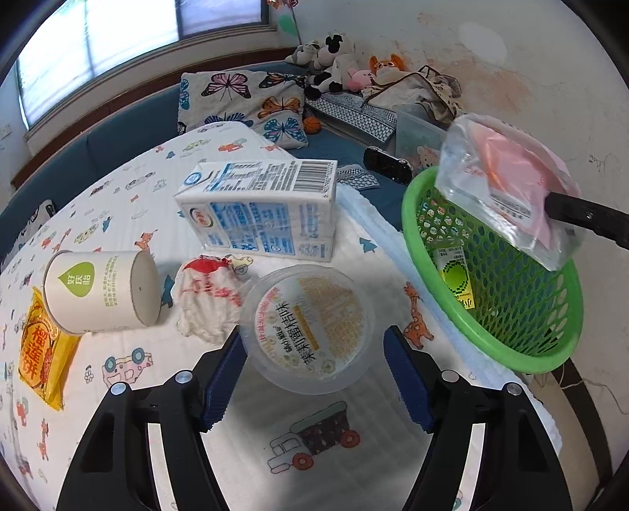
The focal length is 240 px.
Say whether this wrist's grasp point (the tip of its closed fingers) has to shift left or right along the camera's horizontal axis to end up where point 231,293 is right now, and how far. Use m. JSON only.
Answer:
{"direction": "left", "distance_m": 0.042}

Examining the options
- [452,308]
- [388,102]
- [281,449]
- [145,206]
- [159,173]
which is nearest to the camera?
[281,449]

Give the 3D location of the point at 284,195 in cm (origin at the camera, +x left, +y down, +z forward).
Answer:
(1.7, -4.1, 13.3)

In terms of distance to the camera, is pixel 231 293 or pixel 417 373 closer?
pixel 417 373

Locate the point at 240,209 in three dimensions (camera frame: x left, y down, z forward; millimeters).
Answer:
(46, -37, 146)

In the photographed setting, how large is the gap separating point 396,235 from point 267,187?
12.0 centimetres

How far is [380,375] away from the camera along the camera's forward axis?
131 mm

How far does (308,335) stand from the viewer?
0.114m

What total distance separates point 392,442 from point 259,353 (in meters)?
0.091

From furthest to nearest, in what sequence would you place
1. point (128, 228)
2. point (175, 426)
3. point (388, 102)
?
point (388, 102)
point (128, 228)
point (175, 426)

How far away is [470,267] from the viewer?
1.203 feet

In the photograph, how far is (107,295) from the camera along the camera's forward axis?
107 millimetres

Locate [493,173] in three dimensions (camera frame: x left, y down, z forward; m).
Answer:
(-0.129, -0.067, 0.129)

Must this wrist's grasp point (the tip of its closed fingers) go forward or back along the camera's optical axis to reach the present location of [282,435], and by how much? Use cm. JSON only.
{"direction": "back", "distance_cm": 2.0}

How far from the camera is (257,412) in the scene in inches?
4.67

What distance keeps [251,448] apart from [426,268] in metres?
0.170

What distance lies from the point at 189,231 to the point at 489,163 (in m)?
0.259

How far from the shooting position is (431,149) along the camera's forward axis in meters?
0.588

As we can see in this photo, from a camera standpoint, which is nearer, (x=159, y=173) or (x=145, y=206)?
(x=145, y=206)

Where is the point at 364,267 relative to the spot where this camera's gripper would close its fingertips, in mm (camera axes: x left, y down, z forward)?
(-37, -34, 46)

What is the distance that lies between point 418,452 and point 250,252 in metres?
0.183

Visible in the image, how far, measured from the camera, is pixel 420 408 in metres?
0.066

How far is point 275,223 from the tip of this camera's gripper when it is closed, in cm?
7.1

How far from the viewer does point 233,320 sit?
118 mm

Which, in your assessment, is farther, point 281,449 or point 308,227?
point 308,227

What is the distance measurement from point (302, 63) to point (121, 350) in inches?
53.27

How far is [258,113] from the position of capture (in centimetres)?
86.7
